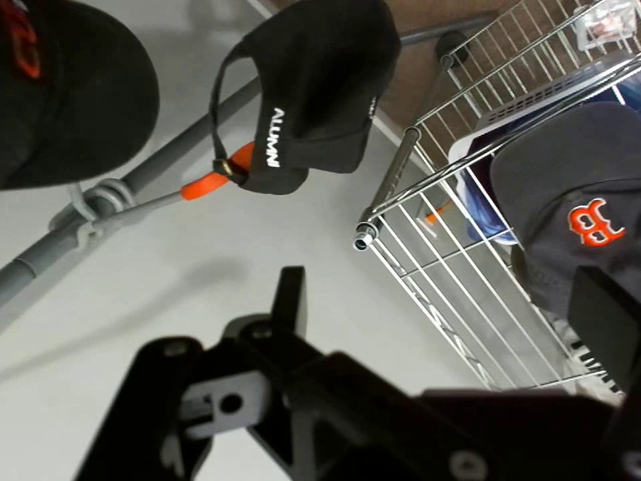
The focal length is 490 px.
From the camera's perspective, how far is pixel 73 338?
65.2 centimetres

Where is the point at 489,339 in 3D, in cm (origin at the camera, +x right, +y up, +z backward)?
(44.6, -26.3, -127.0)

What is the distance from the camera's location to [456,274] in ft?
4.307

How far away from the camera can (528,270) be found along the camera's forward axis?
19.53 inches

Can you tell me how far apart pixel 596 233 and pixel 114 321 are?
606mm

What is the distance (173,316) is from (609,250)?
59.0cm

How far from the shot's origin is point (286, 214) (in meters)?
1.007

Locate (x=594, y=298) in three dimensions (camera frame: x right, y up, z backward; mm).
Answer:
(81, -17, -140)

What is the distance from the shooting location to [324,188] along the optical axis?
112.7 centimetres

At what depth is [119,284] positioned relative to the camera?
72.4cm

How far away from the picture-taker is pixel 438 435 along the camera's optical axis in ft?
0.241

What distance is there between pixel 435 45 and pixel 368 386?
137.0cm

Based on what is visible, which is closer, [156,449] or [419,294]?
[156,449]

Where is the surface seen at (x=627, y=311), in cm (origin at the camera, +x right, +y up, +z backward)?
(8.1, -1.9, -12.4)

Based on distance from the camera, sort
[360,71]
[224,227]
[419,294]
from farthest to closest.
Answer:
[224,227] > [419,294] > [360,71]

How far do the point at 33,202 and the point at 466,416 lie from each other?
761 mm

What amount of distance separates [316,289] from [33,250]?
20.60 inches

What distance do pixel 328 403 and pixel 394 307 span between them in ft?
3.289

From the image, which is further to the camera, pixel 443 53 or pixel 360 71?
pixel 443 53

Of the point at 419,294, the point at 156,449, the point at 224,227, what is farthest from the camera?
the point at 224,227

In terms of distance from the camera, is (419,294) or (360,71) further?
(419,294)

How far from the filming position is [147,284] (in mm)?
750

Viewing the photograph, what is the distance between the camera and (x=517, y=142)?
0.463 m
